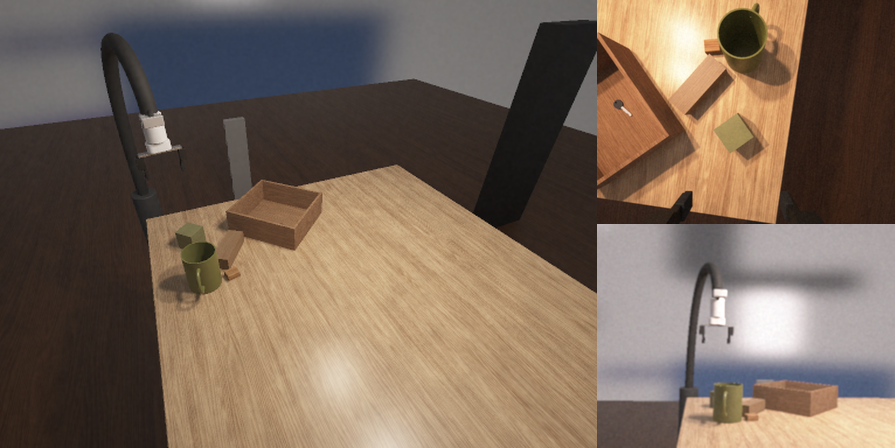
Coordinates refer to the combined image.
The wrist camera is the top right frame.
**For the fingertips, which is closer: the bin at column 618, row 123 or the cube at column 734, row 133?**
the cube

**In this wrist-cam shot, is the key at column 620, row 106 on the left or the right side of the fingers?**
left

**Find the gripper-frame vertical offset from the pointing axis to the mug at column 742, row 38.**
25.5 centimeters up

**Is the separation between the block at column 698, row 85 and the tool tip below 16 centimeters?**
no

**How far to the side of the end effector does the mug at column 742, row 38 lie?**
0.2 centimeters to the right

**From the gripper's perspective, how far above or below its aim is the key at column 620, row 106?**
9.6 centimeters up

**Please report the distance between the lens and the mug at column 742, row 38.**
approximately 38.9 centimeters

